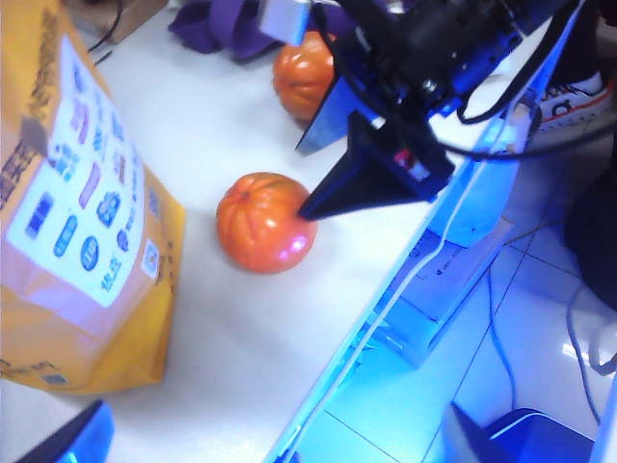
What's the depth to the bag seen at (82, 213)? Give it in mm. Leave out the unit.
206
